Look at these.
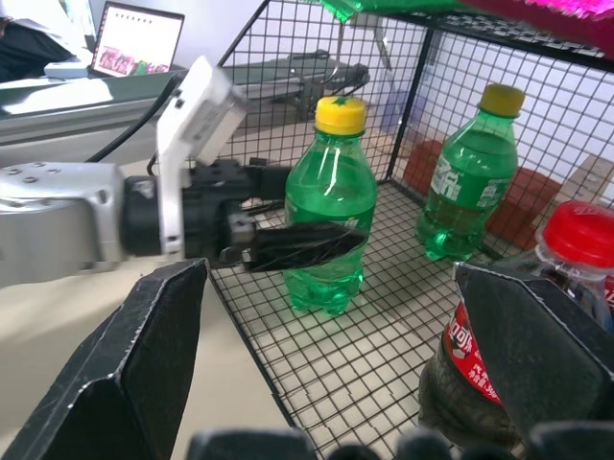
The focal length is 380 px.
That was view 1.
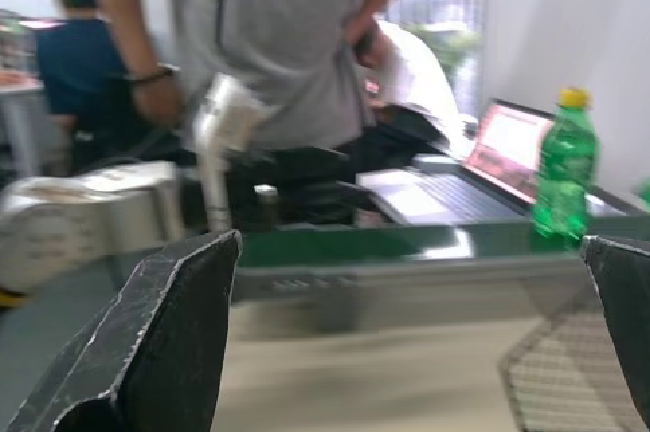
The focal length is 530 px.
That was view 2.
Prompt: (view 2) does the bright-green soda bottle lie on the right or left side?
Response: Right

